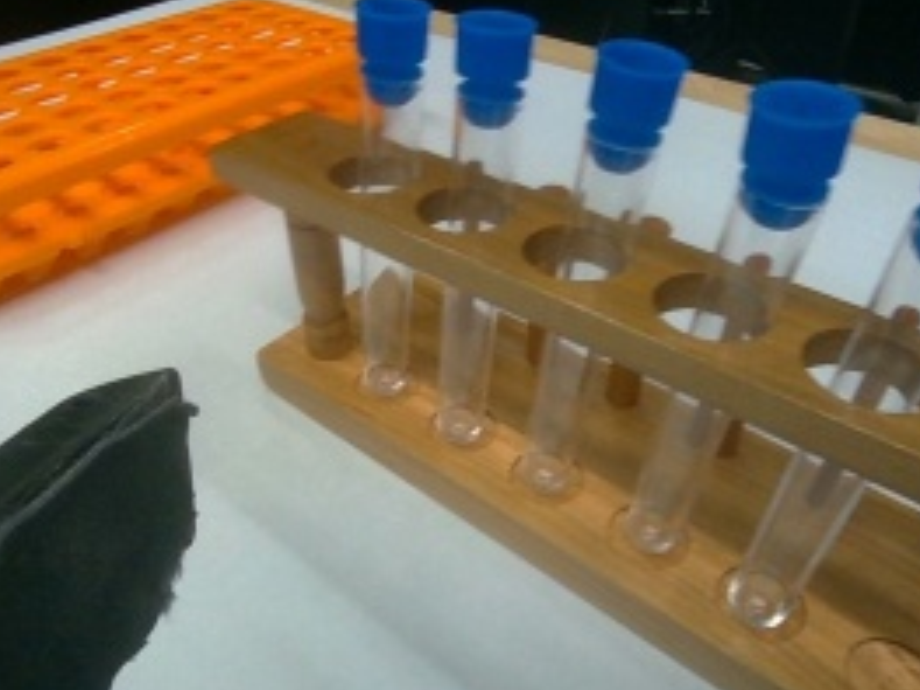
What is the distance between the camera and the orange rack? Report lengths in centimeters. 27.7 cm
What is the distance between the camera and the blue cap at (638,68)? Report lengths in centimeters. 13.7 cm
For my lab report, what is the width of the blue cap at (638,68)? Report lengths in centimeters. 1.3 cm
